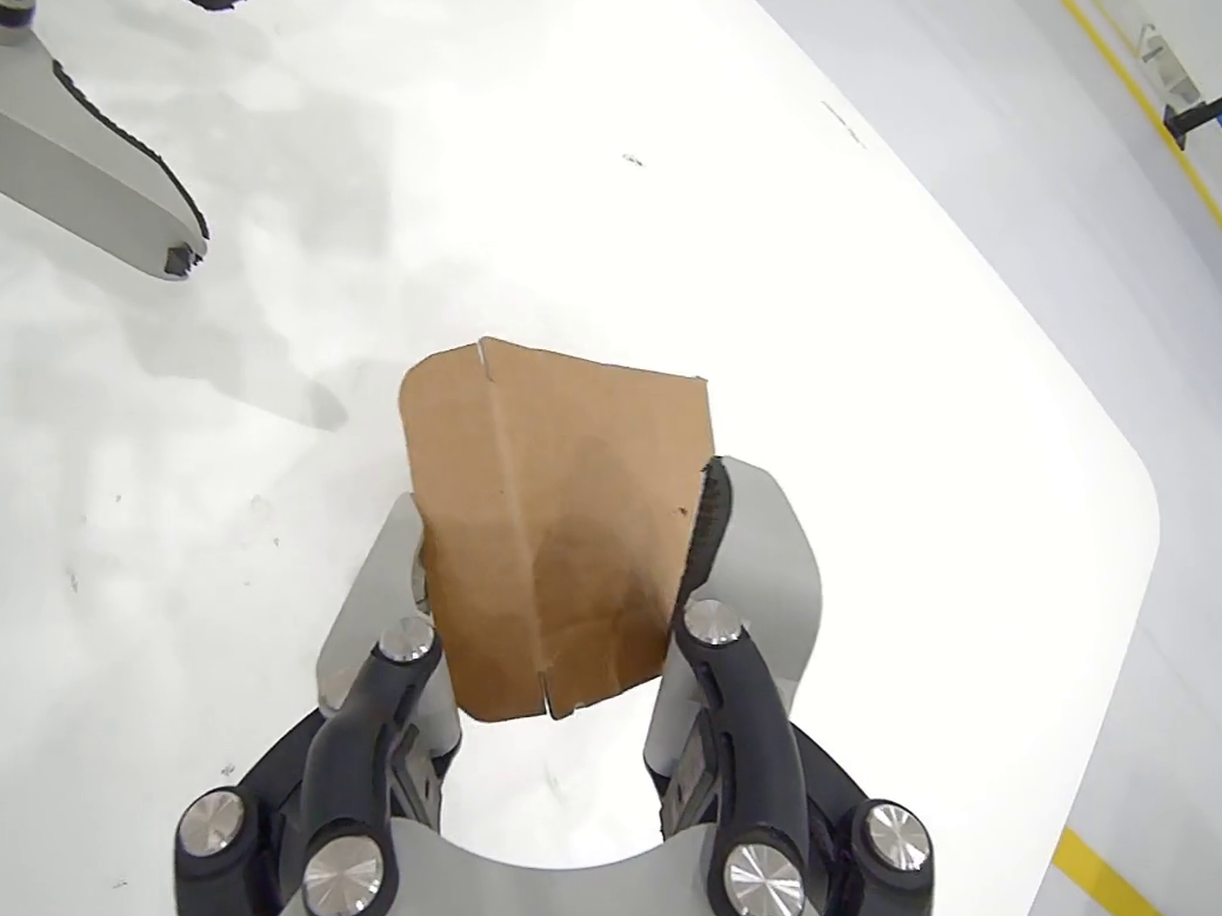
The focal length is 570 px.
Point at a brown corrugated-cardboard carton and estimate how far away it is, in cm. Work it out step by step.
Pixel: (555, 473)
Edge pixels: (546, 352), (596, 701)
Apparent size = sqrt((596 - 546)**2 + (701 - 352)**2) = 353 px
True size ~ 7.6 cm
Depth = focal length * true size / apparent size = 570 * 7.6 / 353 = 12.3 cm
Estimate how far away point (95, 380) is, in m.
0.196
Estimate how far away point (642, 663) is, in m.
0.125
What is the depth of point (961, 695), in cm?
29.9
